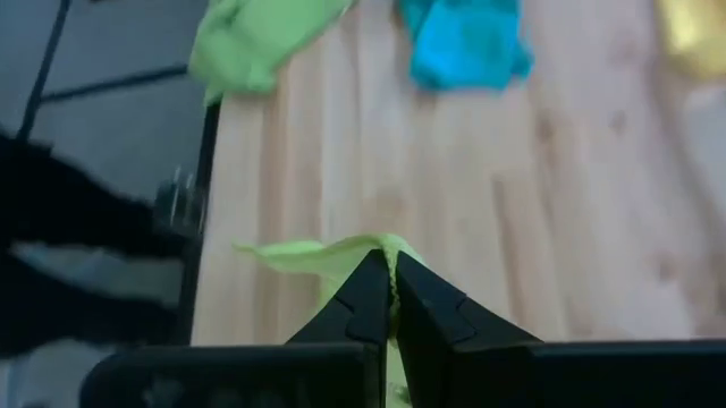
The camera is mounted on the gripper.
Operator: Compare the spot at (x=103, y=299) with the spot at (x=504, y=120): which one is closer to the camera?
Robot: spot at (x=504, y=120)
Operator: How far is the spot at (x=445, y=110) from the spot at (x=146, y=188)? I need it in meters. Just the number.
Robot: 1.444
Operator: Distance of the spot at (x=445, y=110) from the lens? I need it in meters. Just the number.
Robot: 0.407
